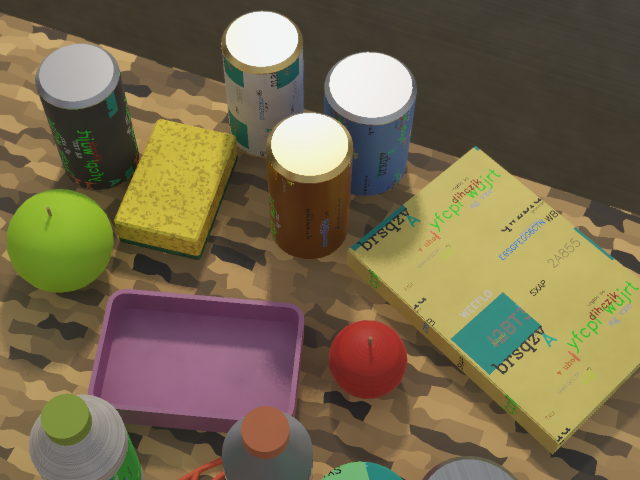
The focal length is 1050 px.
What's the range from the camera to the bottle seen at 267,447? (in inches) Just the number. 25.3
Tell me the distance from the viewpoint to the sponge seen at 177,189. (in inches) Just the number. 34.4
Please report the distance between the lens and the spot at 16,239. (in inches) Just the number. 31.8
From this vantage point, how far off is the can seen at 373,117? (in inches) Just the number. 32.2
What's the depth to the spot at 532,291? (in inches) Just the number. 33.0
